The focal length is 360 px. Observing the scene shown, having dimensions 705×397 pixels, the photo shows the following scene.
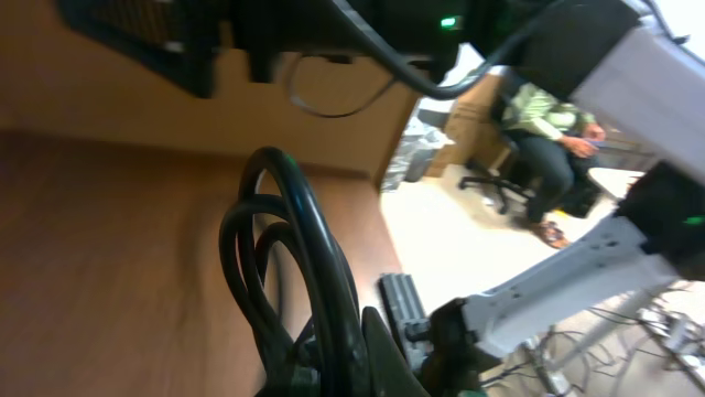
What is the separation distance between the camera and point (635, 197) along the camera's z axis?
334 mm

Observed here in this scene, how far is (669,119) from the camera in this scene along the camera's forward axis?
0.796 feet

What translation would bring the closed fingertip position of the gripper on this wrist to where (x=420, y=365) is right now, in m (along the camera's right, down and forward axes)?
(0.097, 0.206, 0.419)

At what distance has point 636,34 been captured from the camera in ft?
0.69

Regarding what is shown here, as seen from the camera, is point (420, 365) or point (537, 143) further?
point (537, 143)

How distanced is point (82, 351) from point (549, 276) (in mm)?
564

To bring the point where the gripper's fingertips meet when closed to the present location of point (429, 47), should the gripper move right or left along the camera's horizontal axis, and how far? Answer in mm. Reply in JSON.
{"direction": "right", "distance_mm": 46}

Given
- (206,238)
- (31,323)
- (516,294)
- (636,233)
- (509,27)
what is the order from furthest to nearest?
(206,238), (31,323), (516,294), (636,233), (509,27)

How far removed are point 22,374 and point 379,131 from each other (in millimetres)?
740

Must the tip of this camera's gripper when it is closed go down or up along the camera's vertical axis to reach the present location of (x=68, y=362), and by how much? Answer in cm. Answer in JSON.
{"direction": "down", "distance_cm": 16.5}

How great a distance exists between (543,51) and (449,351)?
13.90 inches

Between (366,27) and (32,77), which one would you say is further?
(32,77)

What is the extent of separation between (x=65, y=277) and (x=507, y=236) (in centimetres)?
247.7

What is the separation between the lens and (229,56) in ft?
2.31

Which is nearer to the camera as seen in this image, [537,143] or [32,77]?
[32,77]

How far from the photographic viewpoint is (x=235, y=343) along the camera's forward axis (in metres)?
0.50

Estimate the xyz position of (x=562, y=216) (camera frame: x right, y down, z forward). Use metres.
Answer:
(1.581, 0.133, 2.689)

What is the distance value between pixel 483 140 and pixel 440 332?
110.06 inches

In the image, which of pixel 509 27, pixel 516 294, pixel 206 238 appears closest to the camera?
pixel 509 27

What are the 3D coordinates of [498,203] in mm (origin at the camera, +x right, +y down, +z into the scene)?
(1141, 34, 2807)

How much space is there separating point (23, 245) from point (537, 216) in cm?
272.6

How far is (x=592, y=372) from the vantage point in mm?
1554

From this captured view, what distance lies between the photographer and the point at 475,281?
80.74 inches

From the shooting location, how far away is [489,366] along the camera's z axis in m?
0.43

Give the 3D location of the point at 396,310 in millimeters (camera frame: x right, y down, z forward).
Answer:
(71, 186, 599)

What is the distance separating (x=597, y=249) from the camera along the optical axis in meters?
0.35

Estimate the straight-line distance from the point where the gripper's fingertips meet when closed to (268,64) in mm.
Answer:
153
